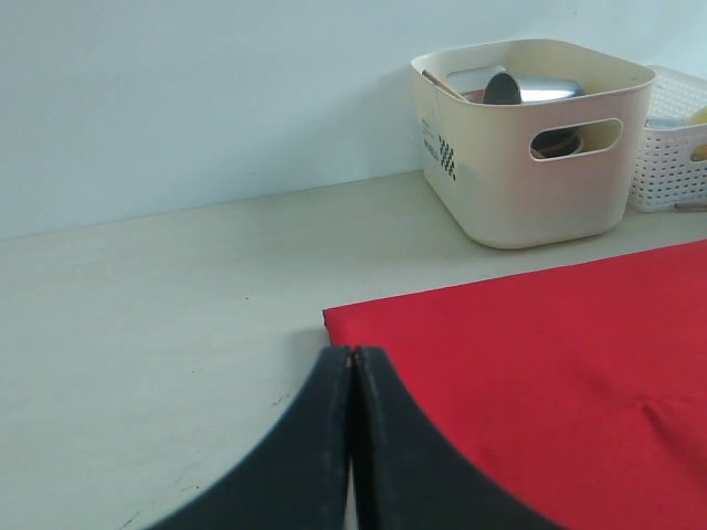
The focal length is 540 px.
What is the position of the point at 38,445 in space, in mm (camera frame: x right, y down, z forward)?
(-212, 139, 371)

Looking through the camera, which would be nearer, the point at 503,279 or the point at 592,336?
the point at 592,336

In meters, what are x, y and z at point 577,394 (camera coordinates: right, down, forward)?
(0.143, 0.098, 0.348)

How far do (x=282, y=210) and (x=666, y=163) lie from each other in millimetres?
405

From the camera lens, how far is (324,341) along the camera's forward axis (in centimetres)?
43.1

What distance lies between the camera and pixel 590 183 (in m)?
0.486

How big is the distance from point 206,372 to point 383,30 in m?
0.417

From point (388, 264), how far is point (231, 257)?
0.166 metres

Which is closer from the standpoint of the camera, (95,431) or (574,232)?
(95,431)

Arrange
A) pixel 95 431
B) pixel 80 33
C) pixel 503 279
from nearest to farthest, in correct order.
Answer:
1. pixel 95 431
2. pixel 503 279
3. pixel 80 33

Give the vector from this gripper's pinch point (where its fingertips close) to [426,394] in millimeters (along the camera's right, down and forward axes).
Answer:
(48, 70, 239)

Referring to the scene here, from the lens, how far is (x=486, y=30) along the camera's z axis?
2.086ft

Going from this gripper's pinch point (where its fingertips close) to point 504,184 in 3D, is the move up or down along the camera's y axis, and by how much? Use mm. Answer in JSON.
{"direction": "up", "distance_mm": 81}

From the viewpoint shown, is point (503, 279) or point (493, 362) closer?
point (493, 362)

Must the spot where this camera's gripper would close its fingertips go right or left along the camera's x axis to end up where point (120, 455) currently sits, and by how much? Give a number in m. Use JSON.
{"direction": "left", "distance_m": 0.151}

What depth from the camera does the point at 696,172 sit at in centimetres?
53.3

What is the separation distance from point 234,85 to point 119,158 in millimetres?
159

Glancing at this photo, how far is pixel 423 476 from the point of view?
0.230ft

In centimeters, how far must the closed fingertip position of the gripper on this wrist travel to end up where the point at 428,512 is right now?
5.9

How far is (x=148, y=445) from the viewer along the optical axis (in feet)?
1.181

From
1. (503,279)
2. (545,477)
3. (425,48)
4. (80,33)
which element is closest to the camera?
(545,477)

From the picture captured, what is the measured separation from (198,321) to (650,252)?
1.299ft

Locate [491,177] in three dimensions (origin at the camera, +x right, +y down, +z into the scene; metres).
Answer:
(0.123, -0.056, 0.481)

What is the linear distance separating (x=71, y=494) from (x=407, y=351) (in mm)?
232

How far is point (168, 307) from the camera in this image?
0.496 meters

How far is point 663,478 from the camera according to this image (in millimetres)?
292

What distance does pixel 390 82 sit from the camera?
64.5cm
